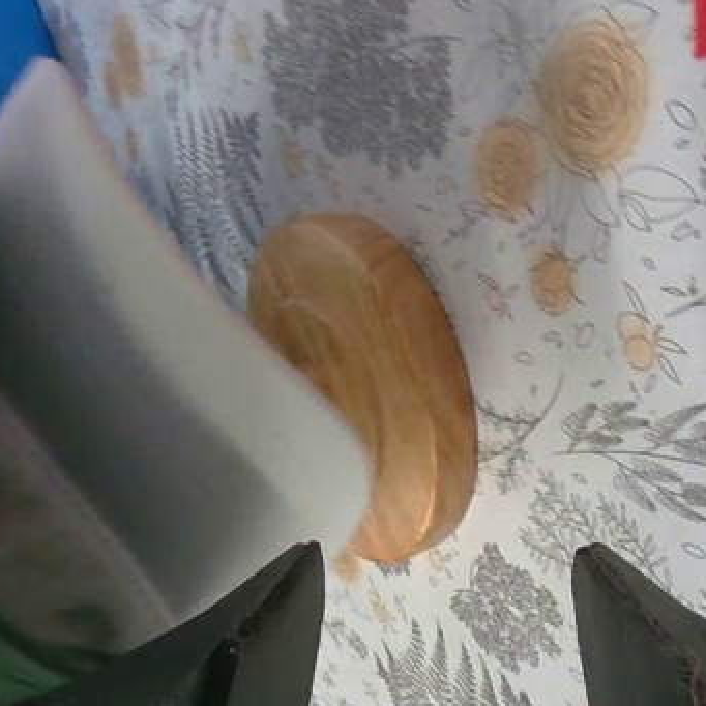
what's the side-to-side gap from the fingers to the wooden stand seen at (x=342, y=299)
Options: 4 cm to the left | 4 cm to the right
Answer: 4 cm to the left
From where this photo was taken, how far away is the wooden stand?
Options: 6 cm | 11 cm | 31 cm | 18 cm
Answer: 31 cm
